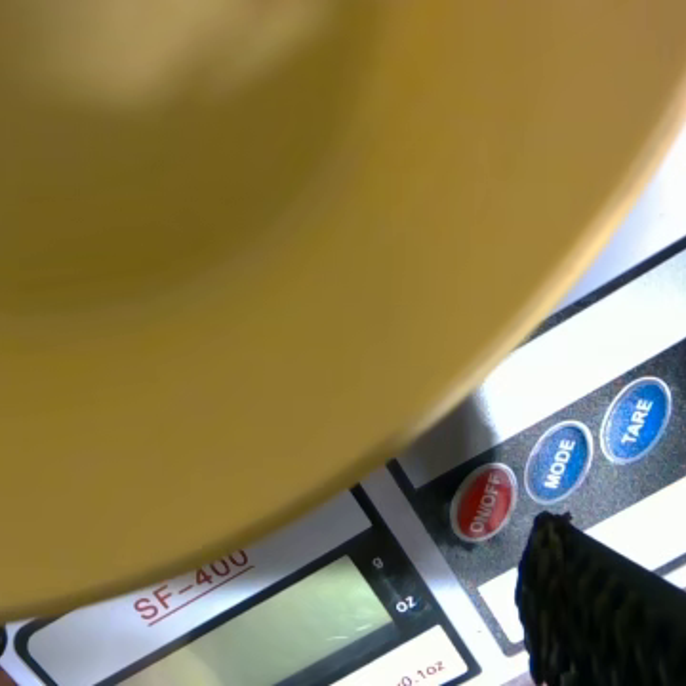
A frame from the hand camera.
> How far must the fingertips go to be at the scale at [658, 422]?
7.0 centimeters
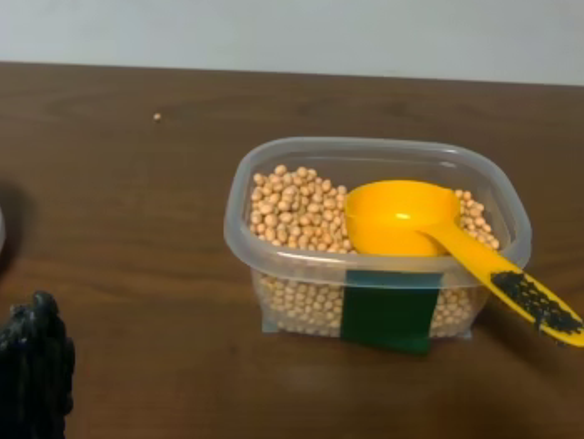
> How far must the fingertips go to be at the yellow scoop?
22.3 centimeters
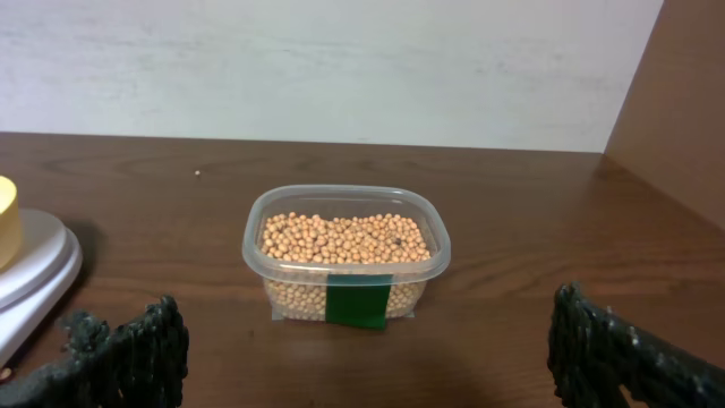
> How far must the fingertips go to be at the green label?
17.8 centimeters
